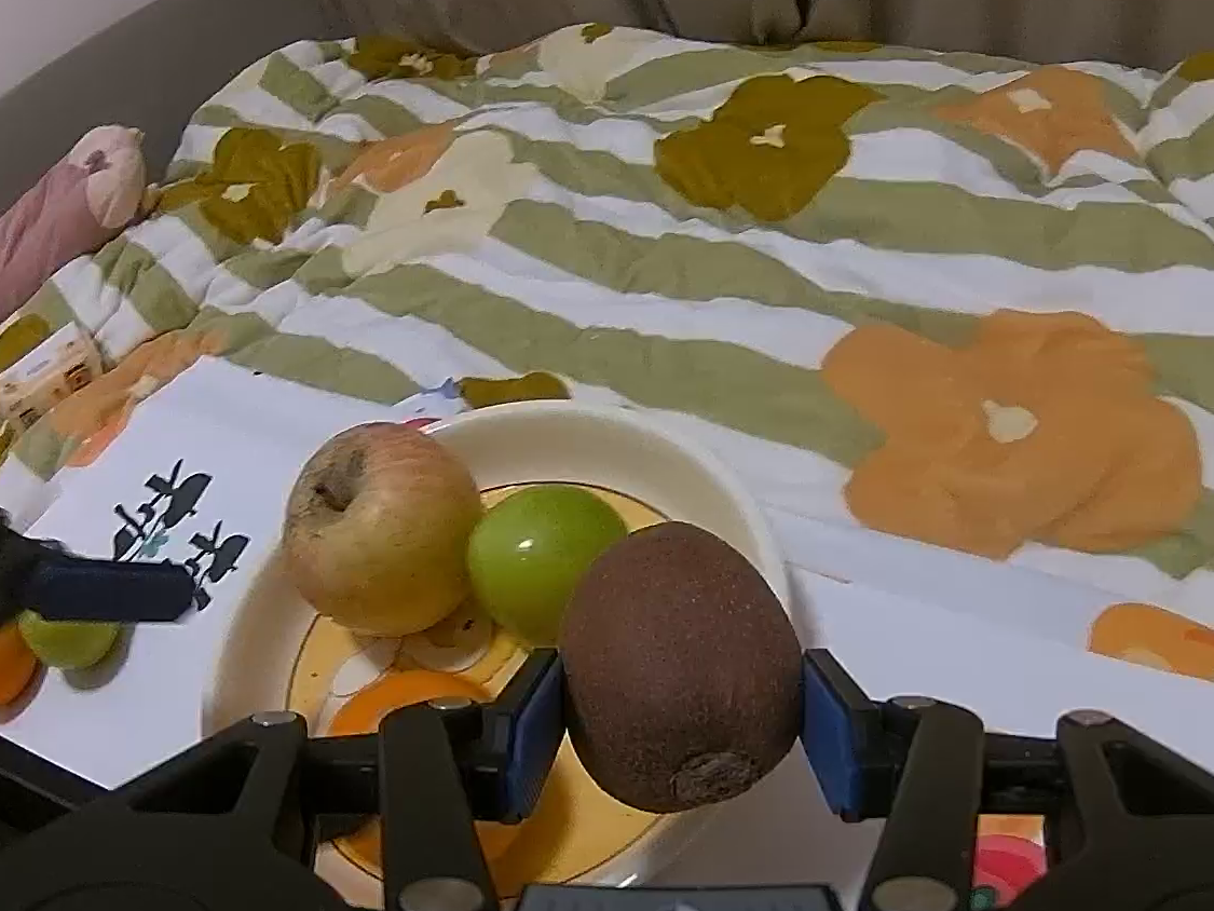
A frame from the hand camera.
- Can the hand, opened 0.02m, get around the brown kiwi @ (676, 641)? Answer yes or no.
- no
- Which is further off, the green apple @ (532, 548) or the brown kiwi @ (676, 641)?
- the green apple
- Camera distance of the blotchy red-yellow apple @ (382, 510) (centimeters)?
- 23.7cm
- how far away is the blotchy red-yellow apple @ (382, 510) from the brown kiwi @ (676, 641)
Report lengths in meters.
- 0.142m
